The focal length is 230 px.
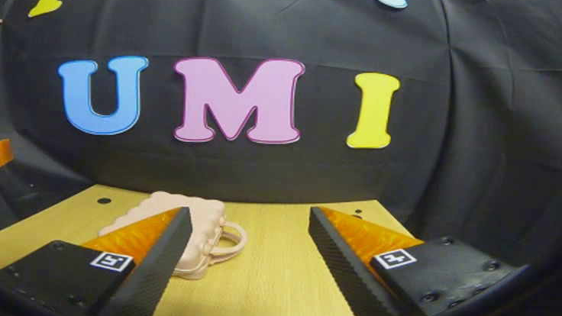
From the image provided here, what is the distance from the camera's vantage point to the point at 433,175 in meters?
0.803

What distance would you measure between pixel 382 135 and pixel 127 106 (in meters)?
0.811

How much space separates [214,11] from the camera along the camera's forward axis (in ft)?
1.600

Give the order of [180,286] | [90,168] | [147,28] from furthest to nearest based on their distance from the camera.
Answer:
[90,168] > [147,28] > [180,286]

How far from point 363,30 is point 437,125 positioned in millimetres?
506

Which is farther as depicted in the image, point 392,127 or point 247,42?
point 392,127

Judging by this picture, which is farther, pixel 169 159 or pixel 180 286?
pixel 169 159

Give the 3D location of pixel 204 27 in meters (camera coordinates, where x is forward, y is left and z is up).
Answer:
(0.504, 0.196, 0.398)

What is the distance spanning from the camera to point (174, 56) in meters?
0.524

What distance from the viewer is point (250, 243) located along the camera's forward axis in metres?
0.547

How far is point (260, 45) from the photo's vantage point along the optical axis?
54.9 cm

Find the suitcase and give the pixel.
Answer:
(206,220)

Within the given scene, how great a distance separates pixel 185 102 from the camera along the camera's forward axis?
58.2 cm

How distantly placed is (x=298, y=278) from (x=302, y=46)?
657mm

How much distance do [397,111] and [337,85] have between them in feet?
0.814

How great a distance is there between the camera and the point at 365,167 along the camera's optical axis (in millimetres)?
757

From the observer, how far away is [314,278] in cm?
43.2

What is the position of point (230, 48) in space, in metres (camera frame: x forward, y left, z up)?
(0.541, 0.125, 0.329)

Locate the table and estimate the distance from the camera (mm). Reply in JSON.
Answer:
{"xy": [260, 288], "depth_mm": 392}
